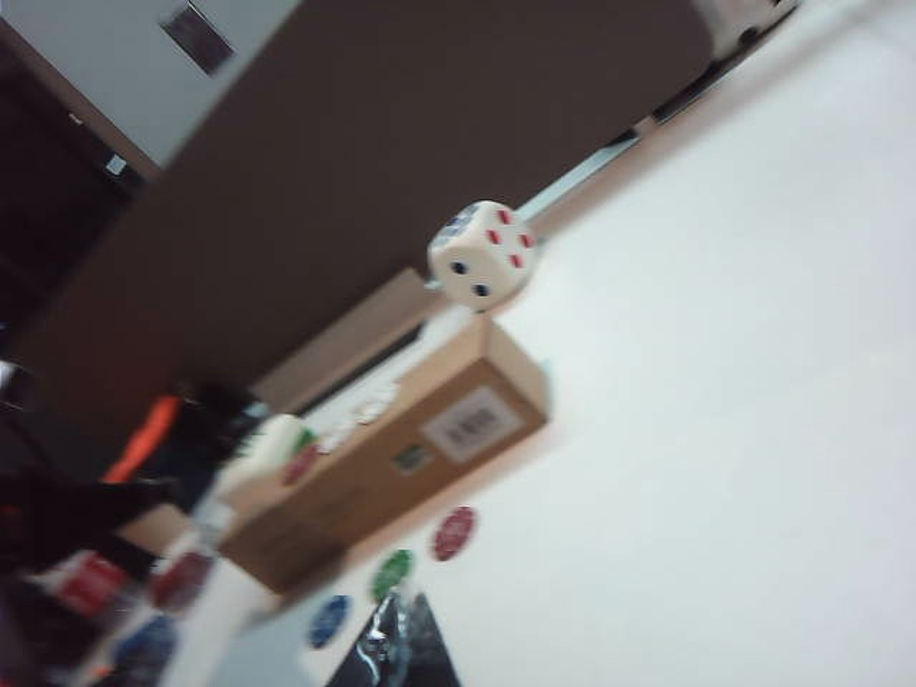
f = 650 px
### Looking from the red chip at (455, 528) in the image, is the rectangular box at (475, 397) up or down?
up

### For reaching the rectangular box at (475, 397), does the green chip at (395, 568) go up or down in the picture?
up

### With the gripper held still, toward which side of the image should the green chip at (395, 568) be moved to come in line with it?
right

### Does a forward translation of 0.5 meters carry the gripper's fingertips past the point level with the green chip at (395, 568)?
yes

